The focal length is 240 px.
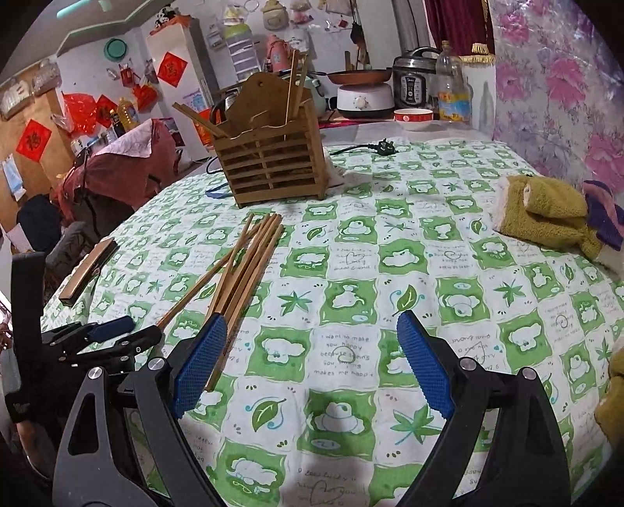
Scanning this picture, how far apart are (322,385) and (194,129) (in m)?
2.820

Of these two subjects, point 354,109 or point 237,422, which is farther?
point 354,109

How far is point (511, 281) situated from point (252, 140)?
0.336 m

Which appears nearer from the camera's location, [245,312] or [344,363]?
[344,363]

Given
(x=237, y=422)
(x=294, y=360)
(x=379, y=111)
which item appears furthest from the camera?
(x=379, y=111)

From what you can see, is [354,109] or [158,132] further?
[158,132]

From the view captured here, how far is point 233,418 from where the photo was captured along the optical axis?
121 millimetres

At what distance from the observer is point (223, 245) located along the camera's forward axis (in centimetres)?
28.9

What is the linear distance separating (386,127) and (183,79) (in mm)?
2318

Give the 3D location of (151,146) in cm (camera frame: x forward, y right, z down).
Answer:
(144.4, -126.9, -80.9)

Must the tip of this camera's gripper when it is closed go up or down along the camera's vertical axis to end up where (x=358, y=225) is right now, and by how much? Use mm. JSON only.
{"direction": "up", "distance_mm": 63}

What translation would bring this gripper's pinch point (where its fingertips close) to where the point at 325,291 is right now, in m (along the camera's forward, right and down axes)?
(0.067, 0.009, -0.002)

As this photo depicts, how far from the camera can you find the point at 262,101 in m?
0.304

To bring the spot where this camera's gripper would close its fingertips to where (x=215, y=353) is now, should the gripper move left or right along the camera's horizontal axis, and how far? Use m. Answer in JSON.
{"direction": "left", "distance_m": 0.045}

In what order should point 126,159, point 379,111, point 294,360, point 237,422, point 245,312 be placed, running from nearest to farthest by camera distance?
point 237,422 → point 294,360 → point 245,312 → point 379,111 → point 126,159

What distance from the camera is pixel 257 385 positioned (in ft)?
0.461

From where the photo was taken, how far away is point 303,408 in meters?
0.123

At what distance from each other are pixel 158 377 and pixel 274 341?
11.3 centimetres

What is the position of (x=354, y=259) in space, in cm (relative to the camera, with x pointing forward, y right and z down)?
(21.9, 3.8, 0.9)

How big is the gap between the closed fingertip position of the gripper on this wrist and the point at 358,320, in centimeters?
5.1

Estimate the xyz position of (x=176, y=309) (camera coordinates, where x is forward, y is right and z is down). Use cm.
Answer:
(21.0, -13.8, 6.0)

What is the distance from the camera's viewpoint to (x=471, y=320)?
0.461ft

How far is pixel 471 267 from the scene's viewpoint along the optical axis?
0.176m

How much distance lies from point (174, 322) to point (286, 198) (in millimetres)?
235

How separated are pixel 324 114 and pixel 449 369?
3.256 feet

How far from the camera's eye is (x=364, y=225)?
25.6 centimetres

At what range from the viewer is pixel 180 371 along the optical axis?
0.222 ft
